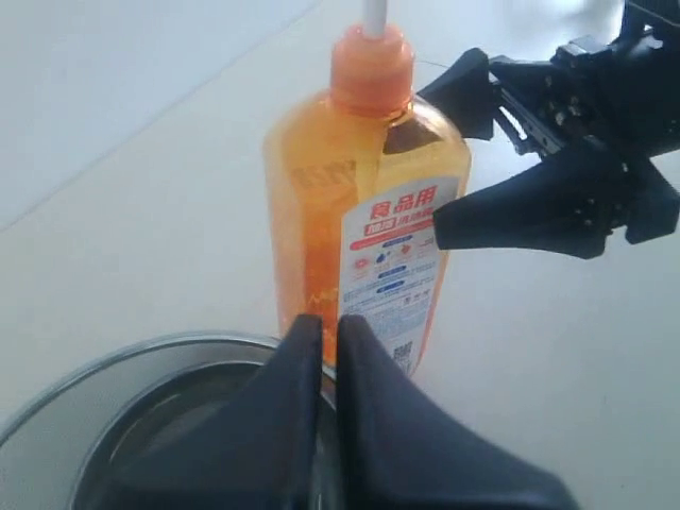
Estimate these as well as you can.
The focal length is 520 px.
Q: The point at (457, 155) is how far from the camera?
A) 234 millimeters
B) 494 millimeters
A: A)
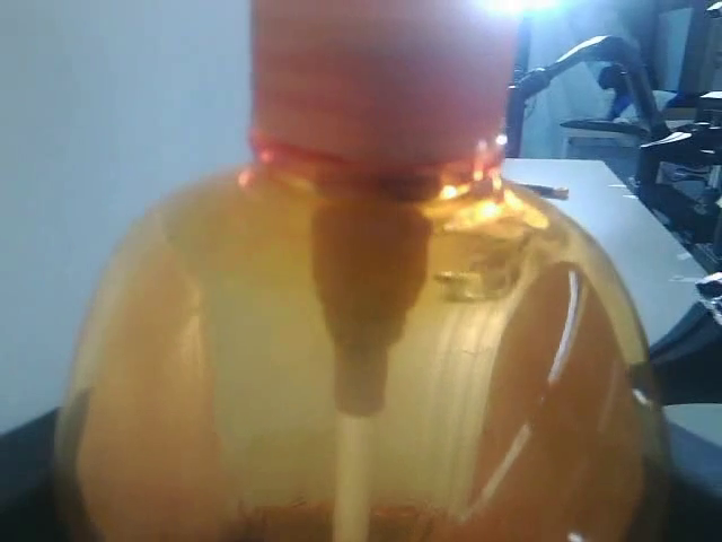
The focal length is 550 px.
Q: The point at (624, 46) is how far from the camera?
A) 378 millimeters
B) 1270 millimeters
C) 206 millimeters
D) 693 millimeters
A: B)
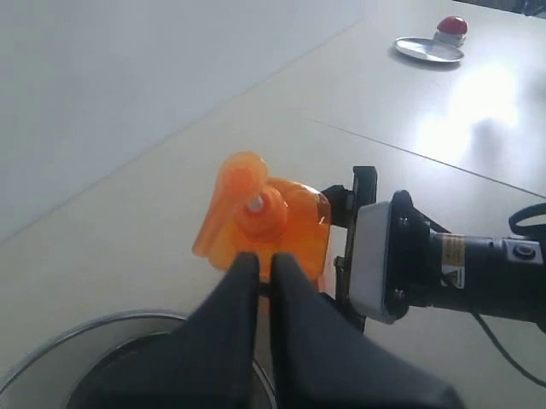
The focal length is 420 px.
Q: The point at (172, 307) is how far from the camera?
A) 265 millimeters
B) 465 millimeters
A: B)
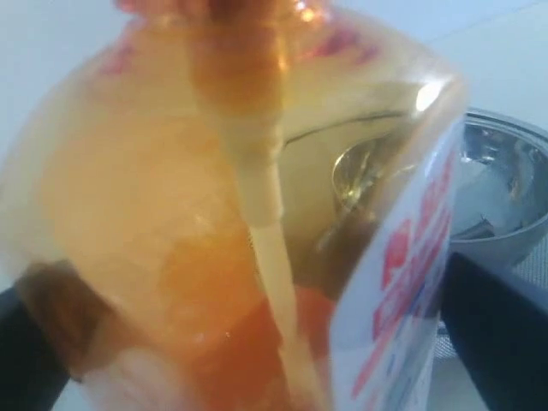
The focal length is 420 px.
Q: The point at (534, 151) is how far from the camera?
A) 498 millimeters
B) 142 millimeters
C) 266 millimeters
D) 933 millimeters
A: C)
